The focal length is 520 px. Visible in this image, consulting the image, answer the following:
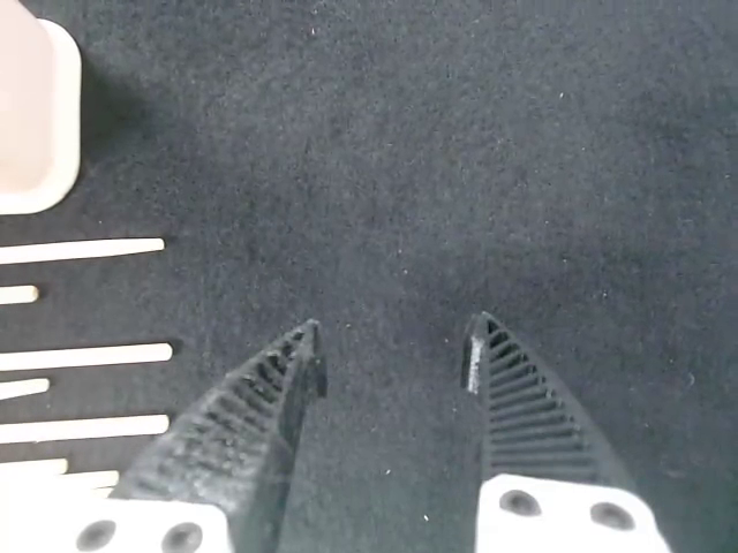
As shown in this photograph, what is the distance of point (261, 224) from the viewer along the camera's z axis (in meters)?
0.183

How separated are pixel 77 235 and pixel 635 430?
199 mm

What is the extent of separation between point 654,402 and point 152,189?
0.605 feet

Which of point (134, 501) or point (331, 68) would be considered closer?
point (134, 501)

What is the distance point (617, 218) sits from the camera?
180mm

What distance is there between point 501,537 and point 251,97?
0.534ft

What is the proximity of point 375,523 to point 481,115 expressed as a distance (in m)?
0.143

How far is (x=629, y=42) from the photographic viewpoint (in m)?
0.188

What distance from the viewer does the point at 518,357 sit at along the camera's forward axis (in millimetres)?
120

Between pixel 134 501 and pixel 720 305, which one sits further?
pixel 720 305

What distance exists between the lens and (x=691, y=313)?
0.175 m

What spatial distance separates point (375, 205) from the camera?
18.3 centimetres

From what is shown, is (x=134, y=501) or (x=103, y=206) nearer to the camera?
(x=134, y=501)

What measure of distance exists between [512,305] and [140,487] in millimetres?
129

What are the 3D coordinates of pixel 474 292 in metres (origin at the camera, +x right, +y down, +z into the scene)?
(0.038, 0.008, 0.178)

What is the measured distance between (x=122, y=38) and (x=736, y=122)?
0.221 metres

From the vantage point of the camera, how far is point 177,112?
189 mm

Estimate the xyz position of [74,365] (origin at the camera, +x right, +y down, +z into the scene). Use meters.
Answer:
(-0.097, 0.033, 0.178)

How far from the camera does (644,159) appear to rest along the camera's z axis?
0.598 feet

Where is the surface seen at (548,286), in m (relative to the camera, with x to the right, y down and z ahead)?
(0.063, 0.006, 0.178)

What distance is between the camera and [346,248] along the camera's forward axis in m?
0.181
